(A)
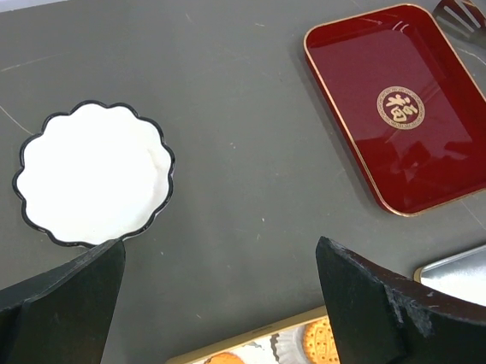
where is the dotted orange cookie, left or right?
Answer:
Right.
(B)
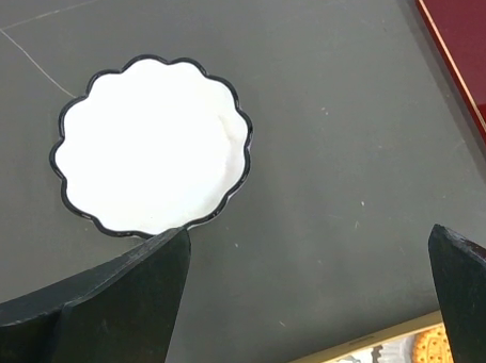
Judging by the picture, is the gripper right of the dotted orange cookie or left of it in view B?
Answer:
Left.
